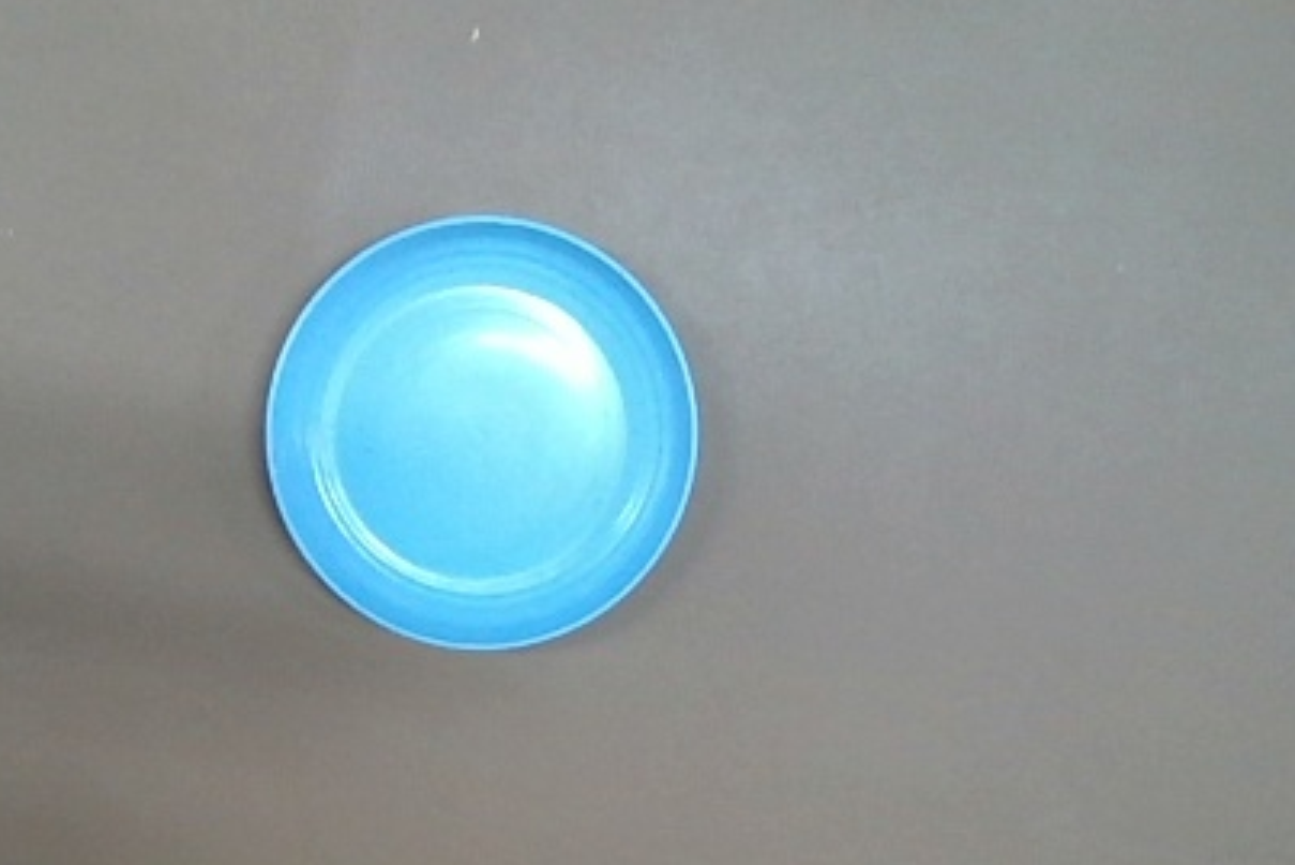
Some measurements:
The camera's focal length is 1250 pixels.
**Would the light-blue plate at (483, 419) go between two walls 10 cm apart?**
No.

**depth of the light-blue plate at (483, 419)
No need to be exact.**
58 cm.

